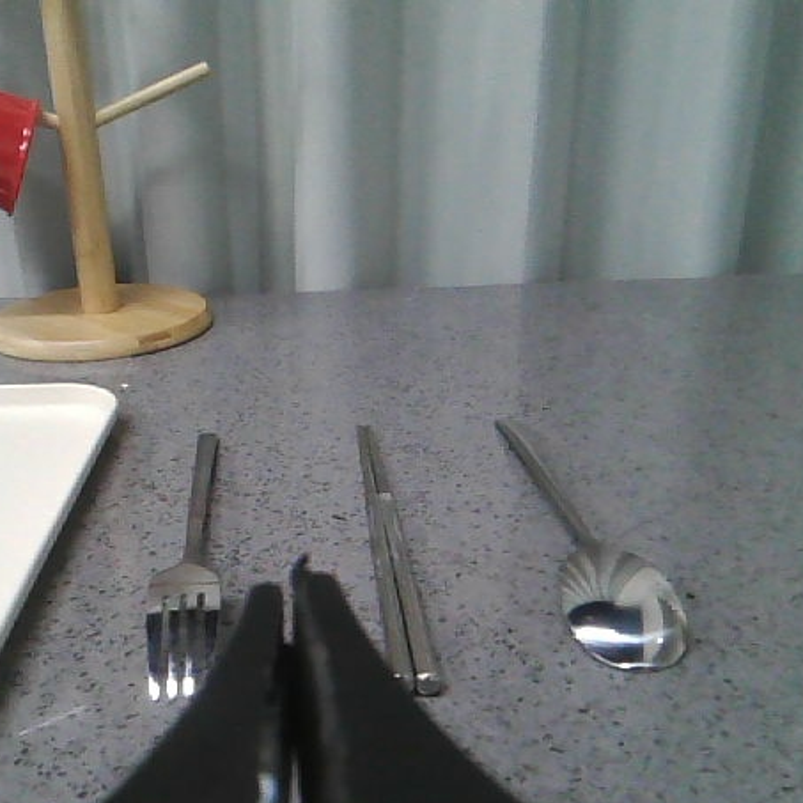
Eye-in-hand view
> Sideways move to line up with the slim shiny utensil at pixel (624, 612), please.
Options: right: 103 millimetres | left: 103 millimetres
right: 103 millimetres
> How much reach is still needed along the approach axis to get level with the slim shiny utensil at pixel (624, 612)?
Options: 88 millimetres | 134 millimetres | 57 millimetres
134 millimetres
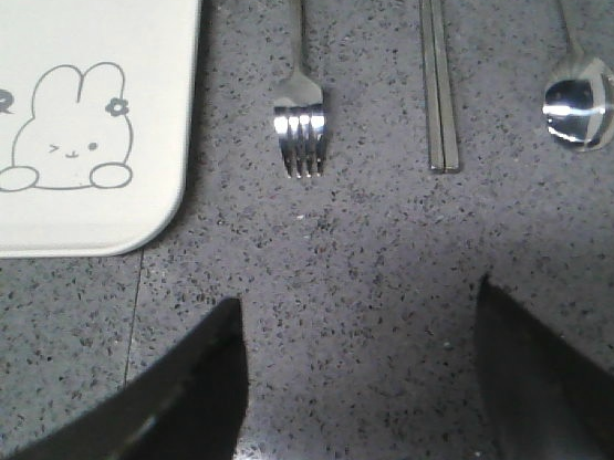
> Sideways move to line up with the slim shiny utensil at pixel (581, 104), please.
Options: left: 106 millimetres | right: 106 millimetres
right: 106 millimetres
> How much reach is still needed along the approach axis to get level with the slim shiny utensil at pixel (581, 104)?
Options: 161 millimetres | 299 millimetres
161 millimetres
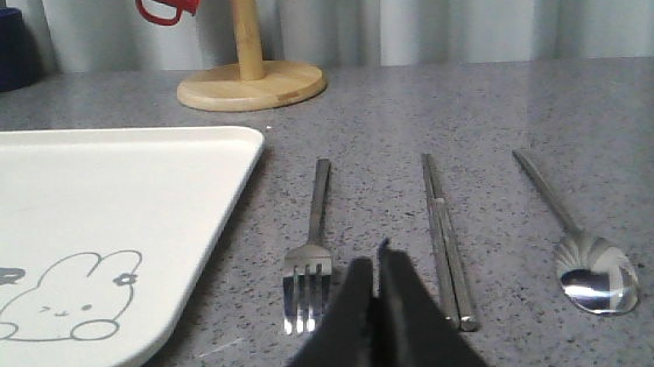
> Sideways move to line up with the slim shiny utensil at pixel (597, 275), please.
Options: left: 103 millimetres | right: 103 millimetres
right: 103 millimetres
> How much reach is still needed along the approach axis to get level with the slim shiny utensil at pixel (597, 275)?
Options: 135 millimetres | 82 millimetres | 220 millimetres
135 millimetres
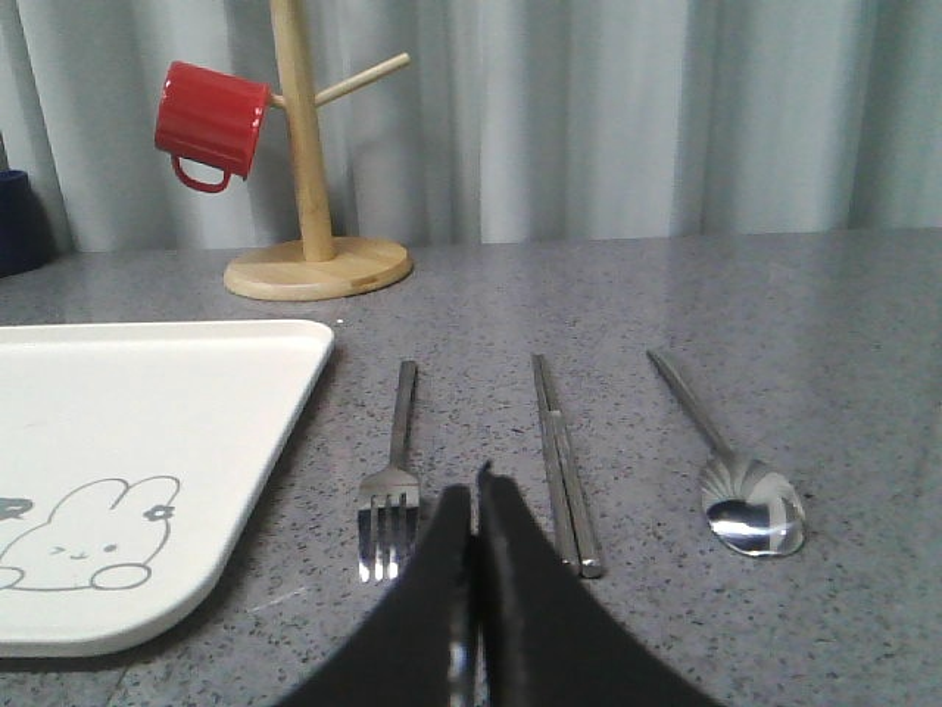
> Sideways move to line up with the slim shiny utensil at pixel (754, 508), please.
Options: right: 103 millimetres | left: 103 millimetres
right: 103 millimetres
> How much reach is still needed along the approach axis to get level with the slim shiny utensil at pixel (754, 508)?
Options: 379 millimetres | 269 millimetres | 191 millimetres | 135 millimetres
135 millimetres
